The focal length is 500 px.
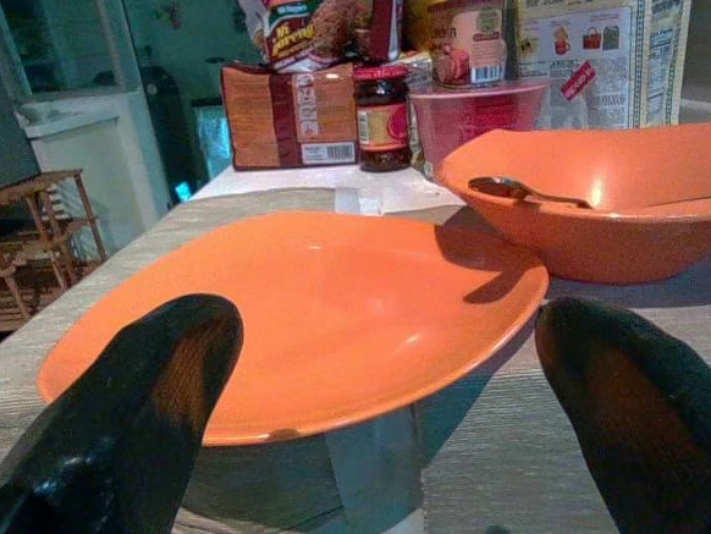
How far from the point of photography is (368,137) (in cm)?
53.2

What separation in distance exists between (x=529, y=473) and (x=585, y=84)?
0.40 metres

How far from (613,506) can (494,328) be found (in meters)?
0.12

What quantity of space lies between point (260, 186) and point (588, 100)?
1.121ft

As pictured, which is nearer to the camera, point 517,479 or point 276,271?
point 517,479

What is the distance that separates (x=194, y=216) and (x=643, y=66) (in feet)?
1.38

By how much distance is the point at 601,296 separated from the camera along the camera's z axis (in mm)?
238

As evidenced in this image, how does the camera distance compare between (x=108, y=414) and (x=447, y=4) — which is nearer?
(x=108, y=414)

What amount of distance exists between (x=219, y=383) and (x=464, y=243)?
215 mm

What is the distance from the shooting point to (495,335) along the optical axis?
0.623ft

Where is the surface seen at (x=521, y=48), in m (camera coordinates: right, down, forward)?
(0.171, -0.227, 0.515)

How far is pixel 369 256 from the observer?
0.962ft

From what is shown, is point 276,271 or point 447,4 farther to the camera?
point 447,4

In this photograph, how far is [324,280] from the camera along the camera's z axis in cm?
27.8

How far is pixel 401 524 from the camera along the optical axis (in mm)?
252

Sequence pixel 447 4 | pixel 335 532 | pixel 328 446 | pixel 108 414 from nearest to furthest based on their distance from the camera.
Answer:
pixel 108 414 → pixel 328 446 → pixel 335 532 → pixel 447 4

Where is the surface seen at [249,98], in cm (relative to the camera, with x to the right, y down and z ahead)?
(-12.2, -19.4, 57.1)

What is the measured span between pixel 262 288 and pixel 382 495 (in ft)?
0.41

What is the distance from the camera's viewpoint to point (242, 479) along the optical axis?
8.43 inches

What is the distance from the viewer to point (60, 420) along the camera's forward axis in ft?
0.20

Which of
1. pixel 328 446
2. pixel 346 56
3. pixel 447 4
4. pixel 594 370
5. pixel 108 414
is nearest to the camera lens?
pixel 108 414

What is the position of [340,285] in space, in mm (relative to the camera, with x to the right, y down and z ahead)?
(-8, 10, 271)

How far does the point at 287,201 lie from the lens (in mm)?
455
